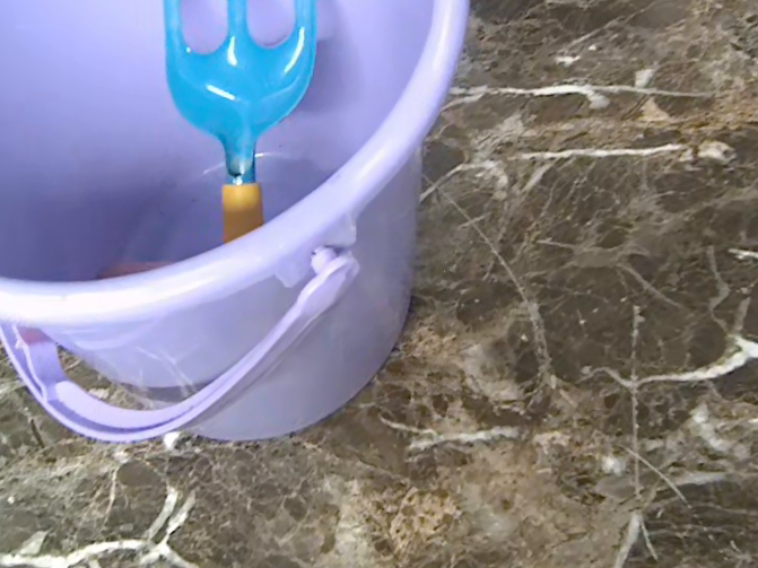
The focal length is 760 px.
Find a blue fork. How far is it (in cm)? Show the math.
Position in the image: (235, 85)
Opposite edges: (166, 75), (315, 42)
Span in the image = sqrt((315 - 166)^2 + (75 - 42)^2) = 153 px
Real span: about 6.8 cm
Depth = focal length * real span / span in the image = 760 * 6.8 / 153 = 33.8 cm
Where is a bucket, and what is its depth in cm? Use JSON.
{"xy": [24, 169], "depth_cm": 33.5}
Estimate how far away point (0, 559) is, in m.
0.347
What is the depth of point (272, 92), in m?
0.322
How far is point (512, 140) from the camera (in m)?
0.416
